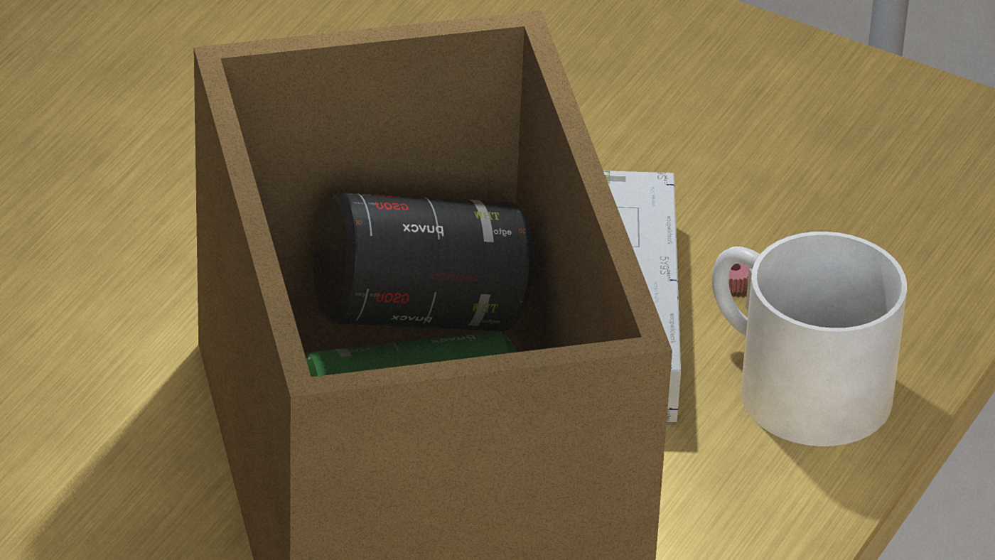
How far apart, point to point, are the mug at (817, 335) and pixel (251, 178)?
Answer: 0.35 m
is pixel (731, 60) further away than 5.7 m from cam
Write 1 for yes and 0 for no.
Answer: 0
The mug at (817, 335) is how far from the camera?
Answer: 2.40 m
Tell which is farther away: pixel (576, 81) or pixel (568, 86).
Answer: Pixel (576, 81)
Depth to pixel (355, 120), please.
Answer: 2.41 m
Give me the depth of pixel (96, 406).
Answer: 2.46 m
